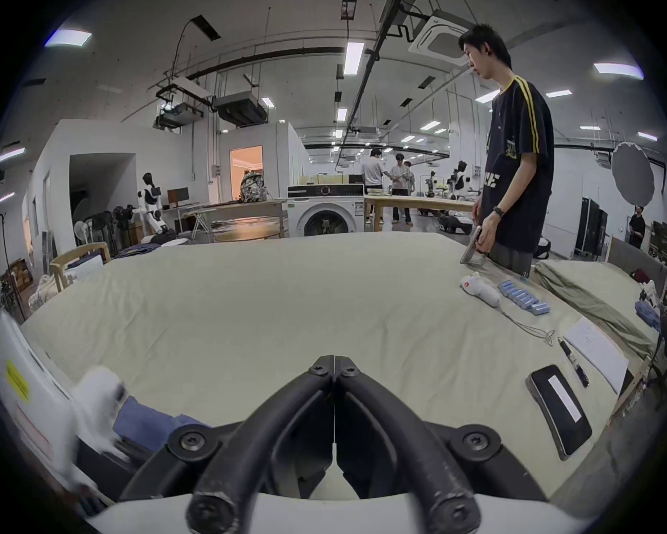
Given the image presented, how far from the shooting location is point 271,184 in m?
5.802

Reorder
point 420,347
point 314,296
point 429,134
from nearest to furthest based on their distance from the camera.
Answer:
point 420,347 < point 314,296 < point 429,134

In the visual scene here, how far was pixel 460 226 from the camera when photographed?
3.562 metres

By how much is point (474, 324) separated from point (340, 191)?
1320 mm

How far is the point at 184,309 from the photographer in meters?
0.409

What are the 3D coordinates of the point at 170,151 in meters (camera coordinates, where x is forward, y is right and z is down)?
(3.889, -4.507, -3.196)

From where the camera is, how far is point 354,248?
0.824 m

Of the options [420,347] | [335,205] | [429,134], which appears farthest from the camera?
[429,134]

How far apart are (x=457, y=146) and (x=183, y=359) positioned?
7.310 m

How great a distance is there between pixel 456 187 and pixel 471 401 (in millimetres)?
4437

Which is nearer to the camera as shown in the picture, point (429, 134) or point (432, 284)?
point (432, 284)

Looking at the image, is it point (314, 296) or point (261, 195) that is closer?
point (314, 296)

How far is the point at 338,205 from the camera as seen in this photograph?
4.857ft

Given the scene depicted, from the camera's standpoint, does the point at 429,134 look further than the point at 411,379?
Yes

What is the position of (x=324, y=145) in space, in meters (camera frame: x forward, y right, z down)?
(7.065, -0.357, -4.738)

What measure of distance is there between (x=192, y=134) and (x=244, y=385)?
706.6 centimetres

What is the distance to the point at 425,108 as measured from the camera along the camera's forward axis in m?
5.577

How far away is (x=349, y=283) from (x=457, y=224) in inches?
156.99

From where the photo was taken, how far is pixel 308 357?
0.299m

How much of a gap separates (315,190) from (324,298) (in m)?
1.165

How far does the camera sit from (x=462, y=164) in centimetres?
329.1

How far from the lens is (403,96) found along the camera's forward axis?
5.890 m

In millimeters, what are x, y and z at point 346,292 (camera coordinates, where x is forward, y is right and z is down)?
(490, 32, 62)
